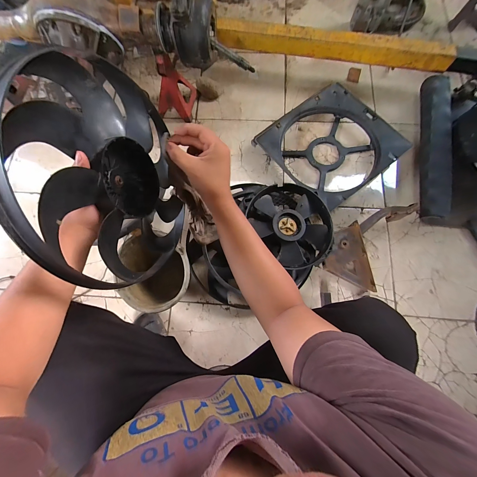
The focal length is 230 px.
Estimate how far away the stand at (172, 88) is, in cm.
90.6
